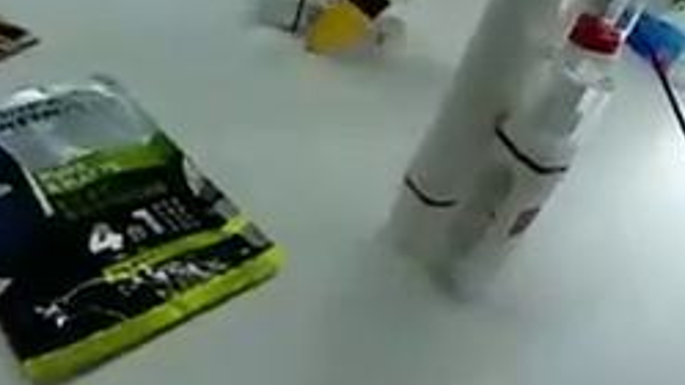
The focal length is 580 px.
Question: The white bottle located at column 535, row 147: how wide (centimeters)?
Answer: Probably around 3.1 centimeters.

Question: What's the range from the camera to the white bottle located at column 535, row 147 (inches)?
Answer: It's 8.6 inches away.

